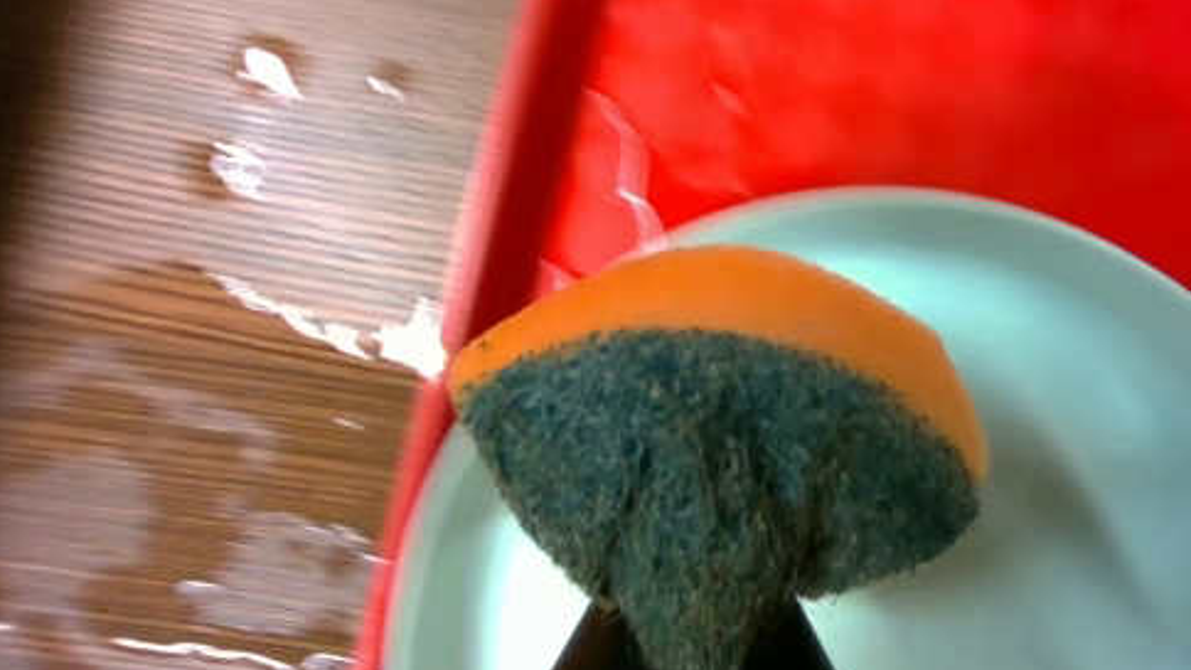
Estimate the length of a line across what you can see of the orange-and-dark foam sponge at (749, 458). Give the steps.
Actual size ≈ 4.0 cm
Edge pixels: (611, 271), (845, 588)
Apparent size = sqrt((845 - 611)^2 + (588 - 271)^2) = 394 px
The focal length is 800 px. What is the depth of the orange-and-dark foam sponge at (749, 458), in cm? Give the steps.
Distance = focal length * actual size / apparent size = 800 * 4.0 / 394 = 8.1 cm
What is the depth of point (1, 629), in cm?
17.6
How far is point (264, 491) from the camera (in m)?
0.18
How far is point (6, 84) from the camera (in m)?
0.19
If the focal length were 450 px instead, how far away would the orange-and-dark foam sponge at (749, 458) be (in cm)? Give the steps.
Distance = focal length * actual size / apparent size = 450 * 4.0 / 394 = 4.6 cm
